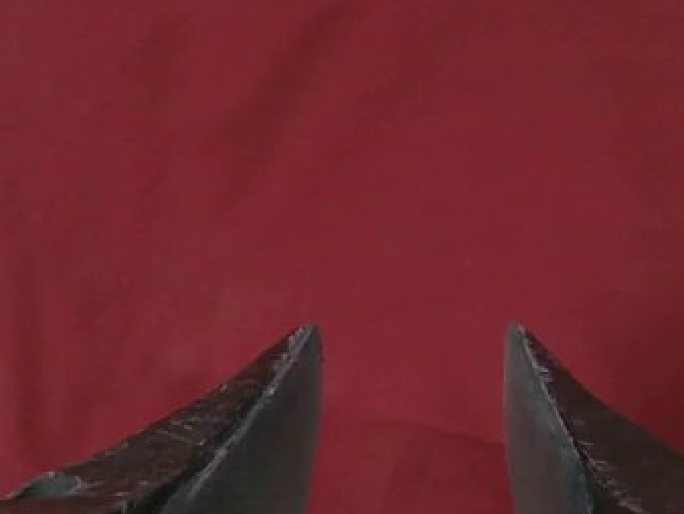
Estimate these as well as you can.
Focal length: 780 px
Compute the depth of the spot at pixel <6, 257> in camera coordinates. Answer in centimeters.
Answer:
It's about 31 centimeters away.
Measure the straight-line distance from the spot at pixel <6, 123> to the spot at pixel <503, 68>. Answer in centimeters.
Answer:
18 centimeters or so.
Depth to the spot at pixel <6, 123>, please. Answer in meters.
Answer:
Around 0.30 meters.
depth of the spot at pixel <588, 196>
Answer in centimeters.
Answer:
The camera is 24 centimeters from the spot at pixel <588, 196>.
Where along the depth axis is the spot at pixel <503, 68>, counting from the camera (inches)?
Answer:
It's roughly 10 inches from the lens.
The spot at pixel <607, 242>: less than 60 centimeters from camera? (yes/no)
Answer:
Yes.
